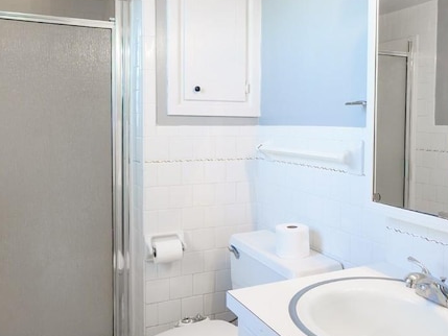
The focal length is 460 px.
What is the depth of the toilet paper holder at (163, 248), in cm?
221.1
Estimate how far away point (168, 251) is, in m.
2.180
